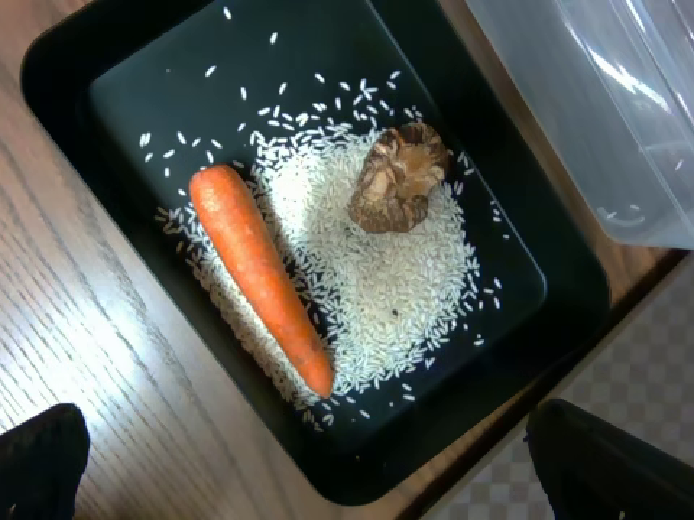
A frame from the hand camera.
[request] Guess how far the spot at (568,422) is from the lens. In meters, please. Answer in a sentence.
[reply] The distance between the lens and the spot at (568,422) is 0.087 meters.
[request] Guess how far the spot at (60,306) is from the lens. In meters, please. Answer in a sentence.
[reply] The distance between the lens and the spot at (60,306) is 0.240 meters.
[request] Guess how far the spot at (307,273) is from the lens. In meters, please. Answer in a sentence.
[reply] The distance between the lens and the spot at (307,273) is 0.261 meters.
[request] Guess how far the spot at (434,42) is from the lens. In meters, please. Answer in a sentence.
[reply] The distance between the lens and the spot at (434,42) is 0.249 meters.
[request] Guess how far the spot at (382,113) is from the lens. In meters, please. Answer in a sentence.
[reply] The distance between the lens and the spot at (382,113) is 0.265 meters.
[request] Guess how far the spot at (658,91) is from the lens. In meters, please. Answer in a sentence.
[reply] The distance between the lens and the spot at (658,91) is 0.201 meters.
